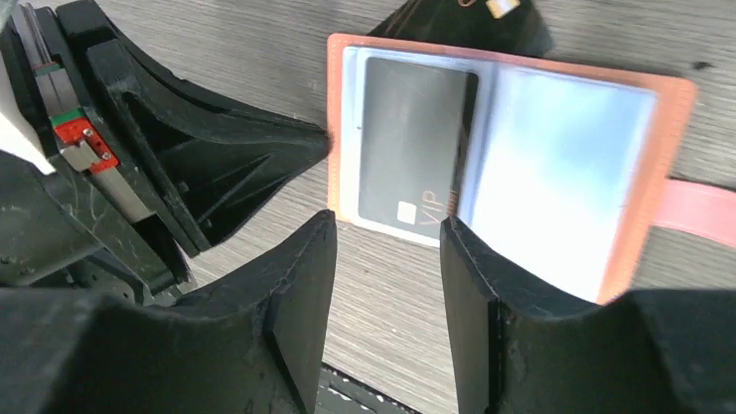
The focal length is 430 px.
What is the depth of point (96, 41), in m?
0.138
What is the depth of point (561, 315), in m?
0.066
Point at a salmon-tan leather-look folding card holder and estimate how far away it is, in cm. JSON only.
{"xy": [520, 143], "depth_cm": 19.0}
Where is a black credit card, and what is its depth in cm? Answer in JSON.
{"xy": [418, 95], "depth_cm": 19.9}
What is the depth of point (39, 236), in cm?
13.8
